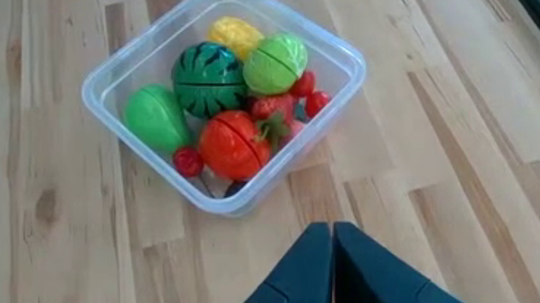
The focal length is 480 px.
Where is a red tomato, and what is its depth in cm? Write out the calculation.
Location: (233, 147)
Opposite edges: (211, 168), (254, 125)
Apparent size = √((254 - 211)² + (168 - 125)²) = 61 px
Real size ≈ 4.5 cm
Distance = focal length × real size / apparent size = 480 × 4.5 / 61 = 35.4 cm
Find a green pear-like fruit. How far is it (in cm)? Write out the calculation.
Location: (152, 114)
Opposite edges: (139, 89), (172, 151)
Apparent size = √((172 - 139)² + (151 - 89)²) = 70 px
Real size ≈ 5.7 cm
Distance = focal length × real size / apparent size = 480 × 5.7 / 70 = 39.1 cm
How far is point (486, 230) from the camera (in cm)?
36.6
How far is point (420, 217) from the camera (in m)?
0.373
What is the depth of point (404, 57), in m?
0.444
